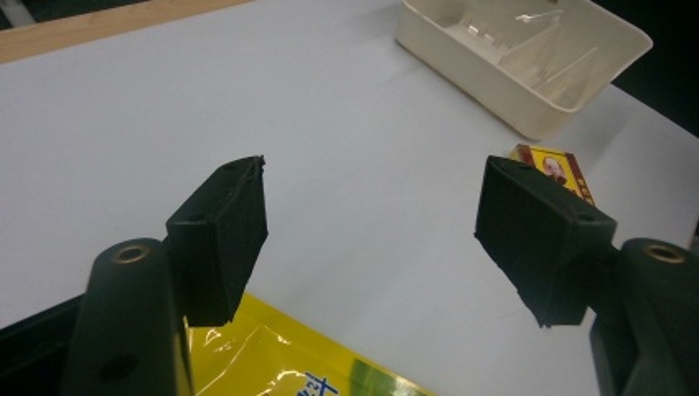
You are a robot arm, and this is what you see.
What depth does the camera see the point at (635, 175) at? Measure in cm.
37.8 centimetres

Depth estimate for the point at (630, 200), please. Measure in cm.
35.4 centimetres

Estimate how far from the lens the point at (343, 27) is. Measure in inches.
16.7 inches

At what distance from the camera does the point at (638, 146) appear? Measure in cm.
41.2 centimetres

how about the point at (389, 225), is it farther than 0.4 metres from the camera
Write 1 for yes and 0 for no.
0

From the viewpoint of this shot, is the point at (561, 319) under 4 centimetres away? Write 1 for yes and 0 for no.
0

